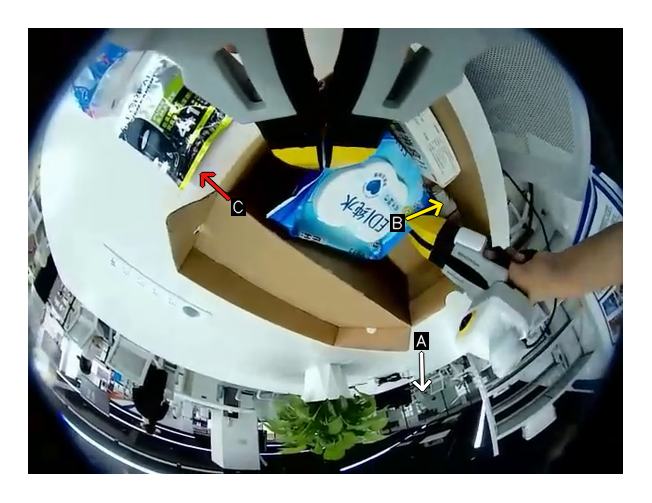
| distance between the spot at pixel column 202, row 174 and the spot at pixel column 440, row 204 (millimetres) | 282 |
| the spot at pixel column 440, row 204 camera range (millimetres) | 206 |
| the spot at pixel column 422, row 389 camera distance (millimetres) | 4380 |
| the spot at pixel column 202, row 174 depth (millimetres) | 175 |
